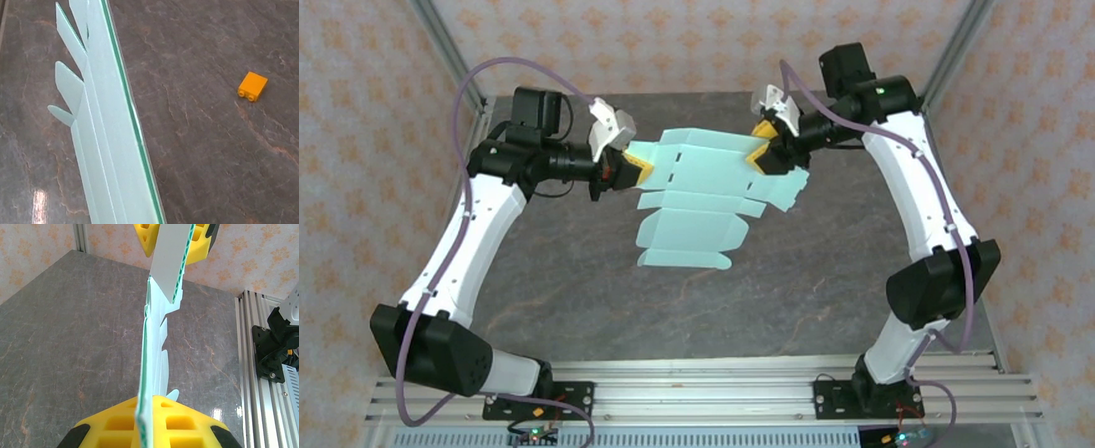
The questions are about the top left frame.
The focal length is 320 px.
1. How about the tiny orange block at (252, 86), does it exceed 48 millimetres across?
no
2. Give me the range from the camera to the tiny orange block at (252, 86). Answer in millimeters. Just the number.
481
